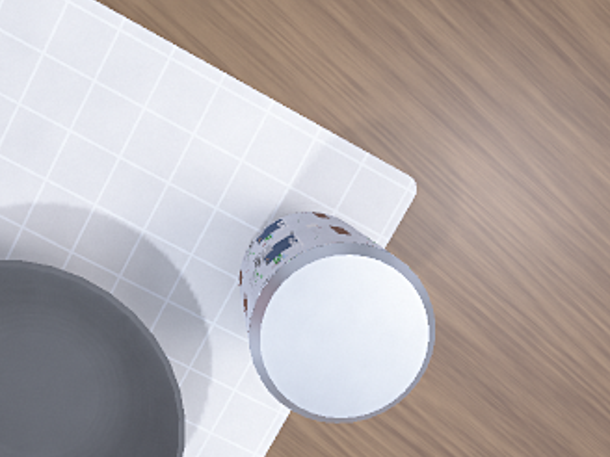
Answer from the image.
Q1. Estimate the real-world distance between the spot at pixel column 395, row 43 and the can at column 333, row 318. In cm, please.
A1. 16.7

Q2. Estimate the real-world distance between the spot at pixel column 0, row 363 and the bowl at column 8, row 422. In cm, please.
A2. 3.4

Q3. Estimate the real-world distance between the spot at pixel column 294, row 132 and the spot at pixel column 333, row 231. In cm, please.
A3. 8.7

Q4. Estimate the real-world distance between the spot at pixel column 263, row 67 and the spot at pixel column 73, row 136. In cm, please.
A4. 10.5

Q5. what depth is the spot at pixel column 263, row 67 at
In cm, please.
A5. 35.6

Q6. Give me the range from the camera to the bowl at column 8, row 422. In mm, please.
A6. 359

